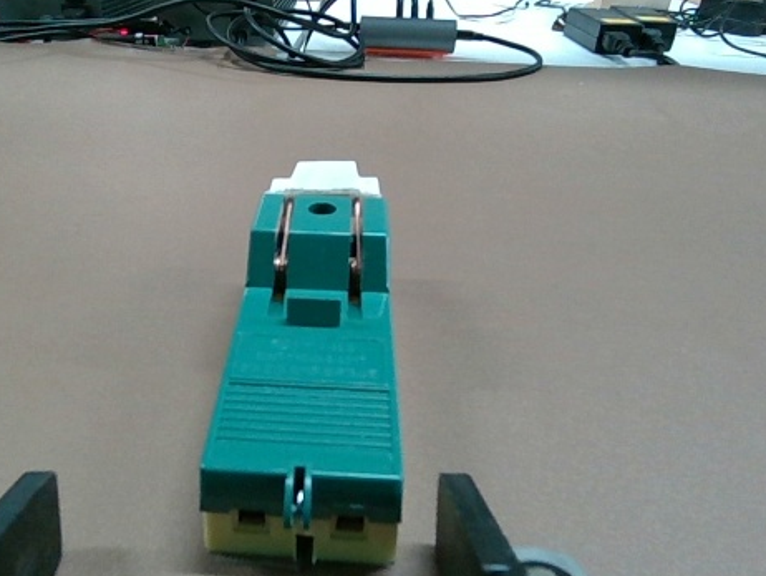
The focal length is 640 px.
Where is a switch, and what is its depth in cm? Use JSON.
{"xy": [307, 385], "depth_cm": 15.5}
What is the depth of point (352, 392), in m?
0.153
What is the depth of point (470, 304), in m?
0.241
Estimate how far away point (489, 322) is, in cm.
23.0
